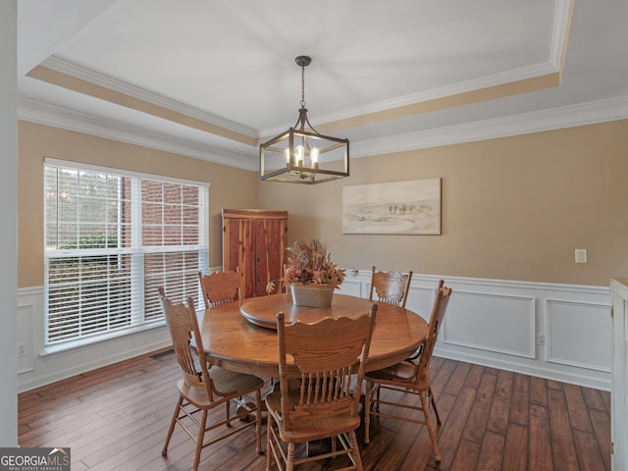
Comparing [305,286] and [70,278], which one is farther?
[70,278]

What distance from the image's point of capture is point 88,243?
3.30m

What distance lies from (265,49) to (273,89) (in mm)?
665

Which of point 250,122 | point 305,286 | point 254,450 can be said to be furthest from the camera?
point 250,122

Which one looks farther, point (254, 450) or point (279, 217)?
point (279, 217)

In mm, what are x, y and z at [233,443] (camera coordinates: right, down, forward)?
(-540, 1384, 2178)

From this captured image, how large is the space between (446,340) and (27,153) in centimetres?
450

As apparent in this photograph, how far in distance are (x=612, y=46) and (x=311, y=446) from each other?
3.18 m

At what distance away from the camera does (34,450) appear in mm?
1630

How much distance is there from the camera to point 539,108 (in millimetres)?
3086

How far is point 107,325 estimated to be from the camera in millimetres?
3473

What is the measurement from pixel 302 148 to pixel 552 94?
223 cm

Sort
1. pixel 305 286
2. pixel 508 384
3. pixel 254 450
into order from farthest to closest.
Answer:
pixel 508 384, pixel 305 286, pixel 254 450

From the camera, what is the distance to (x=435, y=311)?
2004 millimetres

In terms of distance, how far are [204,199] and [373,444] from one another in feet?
11.4

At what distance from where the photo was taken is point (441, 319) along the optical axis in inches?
83.3

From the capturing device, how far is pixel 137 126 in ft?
11.6

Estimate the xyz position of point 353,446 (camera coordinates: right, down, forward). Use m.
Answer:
(0.20, 1.09, 1.68)

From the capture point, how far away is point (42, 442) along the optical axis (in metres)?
2.15

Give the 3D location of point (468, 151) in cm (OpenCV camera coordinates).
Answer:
(169, -92, 357)

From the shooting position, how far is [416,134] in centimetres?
380

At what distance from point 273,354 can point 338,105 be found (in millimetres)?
2680
